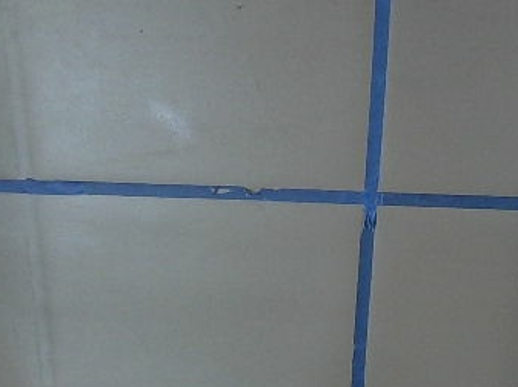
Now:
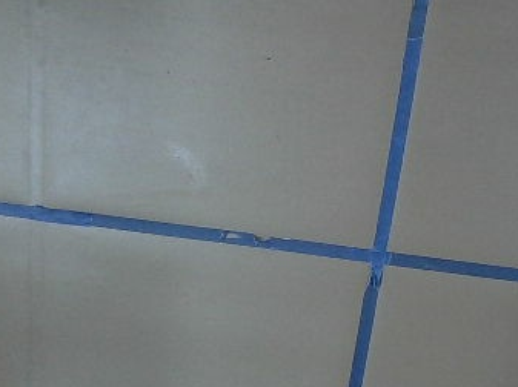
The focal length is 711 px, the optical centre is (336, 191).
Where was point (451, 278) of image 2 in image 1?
[445, 213]
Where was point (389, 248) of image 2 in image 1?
[380, 188]
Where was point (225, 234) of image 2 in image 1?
[216, 189]
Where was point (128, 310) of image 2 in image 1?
[129, 276]
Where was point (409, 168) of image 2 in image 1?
[392, 105]
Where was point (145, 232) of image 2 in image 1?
[136, 195]
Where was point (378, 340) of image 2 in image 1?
[379, 281]
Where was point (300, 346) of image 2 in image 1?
[302, 295]
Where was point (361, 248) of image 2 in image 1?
[353, 190]
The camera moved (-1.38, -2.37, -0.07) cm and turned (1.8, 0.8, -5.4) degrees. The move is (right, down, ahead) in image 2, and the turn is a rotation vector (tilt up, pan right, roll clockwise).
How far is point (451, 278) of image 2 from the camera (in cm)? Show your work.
In image 1: (445, 213)
Lens distortion: small
Corrected for the turn = (445, 213) rotated by (-1.8, -0.8, 5.4) degrees = (431, 245)
Parallax in y = 245 - 278 = -33 px
Pixels from centre = 245 - 191 = 54 px
Depth = (focal length * move down - pixels from centre * move ahead) / parallax = (711 * (-2.37) - 54 * (-0.07)) / (-33) = (-1685.07 - (-3.78)) / (-33) = -1681.29 / (-33) = 50.9 cm
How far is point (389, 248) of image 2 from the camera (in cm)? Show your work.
In image 1: (380, 188)
Lens distortion: small
Corrected for the turn = (380, 188) rotated by (-1.8, -0.8, 5.4) degrees = (369, 214)
Parallax in y = 214 - 248 = -34 px
Pixels from centre = 214 - 191 = 23 px
Depth = (focal length * move down - pixels from centre * move ahead) / parallax = (711 * (-2.37) - 23 * (-0.07)) / (-34) = (-1685.07 - (-1.61)) / (-34) = -1683.46 / (-34) = 49.5 cm
